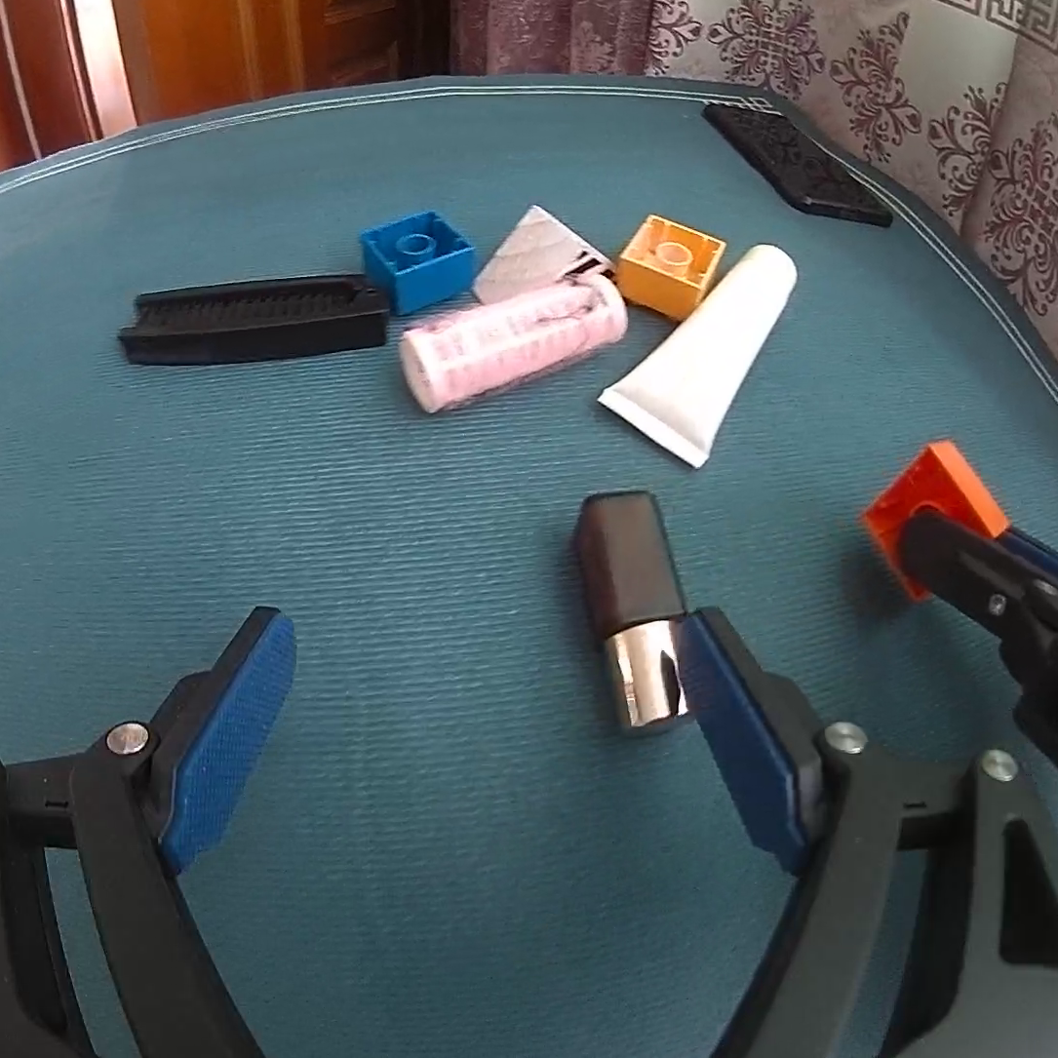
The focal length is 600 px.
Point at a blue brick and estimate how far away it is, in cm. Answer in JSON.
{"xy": [417, 259], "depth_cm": 20.3}
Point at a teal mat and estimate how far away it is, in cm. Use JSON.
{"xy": [108, 474], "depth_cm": 16.8}
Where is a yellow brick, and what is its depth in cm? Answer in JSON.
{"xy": [671, 264], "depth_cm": 20.3}
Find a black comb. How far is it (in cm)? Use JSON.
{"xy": [254, 323], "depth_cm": 19.0}
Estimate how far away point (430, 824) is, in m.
0.11
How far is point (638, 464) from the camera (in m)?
0.18
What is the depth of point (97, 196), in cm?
29.7
